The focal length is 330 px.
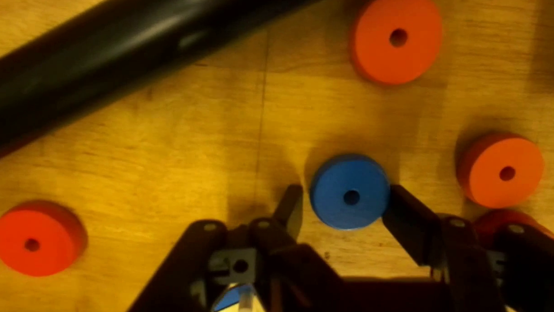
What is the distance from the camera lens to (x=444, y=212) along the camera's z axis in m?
0.167

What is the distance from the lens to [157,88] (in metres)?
0.145

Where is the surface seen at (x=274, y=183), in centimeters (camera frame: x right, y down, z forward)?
(-0.1, 1.3, 16.0)

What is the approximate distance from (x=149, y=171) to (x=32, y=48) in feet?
0.225

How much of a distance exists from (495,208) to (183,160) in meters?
0.157

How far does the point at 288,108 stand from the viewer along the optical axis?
14.9 centimetres

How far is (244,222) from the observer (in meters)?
0.165

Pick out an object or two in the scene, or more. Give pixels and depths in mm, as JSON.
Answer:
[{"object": "black clamp bar", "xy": [128, 54], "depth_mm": 100}, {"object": "blue circle", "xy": [350, 214], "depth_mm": 154}]

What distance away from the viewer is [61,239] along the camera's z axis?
0.154m

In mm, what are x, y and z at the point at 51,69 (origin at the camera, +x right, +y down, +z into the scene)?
(-67, -26, 101)

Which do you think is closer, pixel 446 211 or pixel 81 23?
pixel 81 23

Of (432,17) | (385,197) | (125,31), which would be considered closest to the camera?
(125,31)

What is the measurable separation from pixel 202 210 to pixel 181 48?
86mm

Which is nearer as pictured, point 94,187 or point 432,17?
point 432,17

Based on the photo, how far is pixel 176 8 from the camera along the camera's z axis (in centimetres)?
9.5

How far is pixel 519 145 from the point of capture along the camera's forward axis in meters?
0.147

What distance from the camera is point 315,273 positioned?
0.089 m
